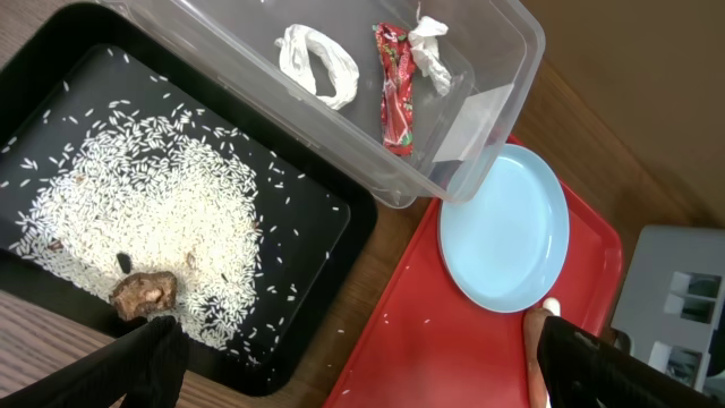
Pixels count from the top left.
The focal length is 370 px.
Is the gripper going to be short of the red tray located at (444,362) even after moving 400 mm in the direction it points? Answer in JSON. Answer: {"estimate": false}
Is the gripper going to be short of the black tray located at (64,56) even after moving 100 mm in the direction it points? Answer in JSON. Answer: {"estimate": true}
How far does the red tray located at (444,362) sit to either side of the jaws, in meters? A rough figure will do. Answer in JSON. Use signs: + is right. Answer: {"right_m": 0.09}
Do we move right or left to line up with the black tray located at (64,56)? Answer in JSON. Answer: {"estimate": "left"}
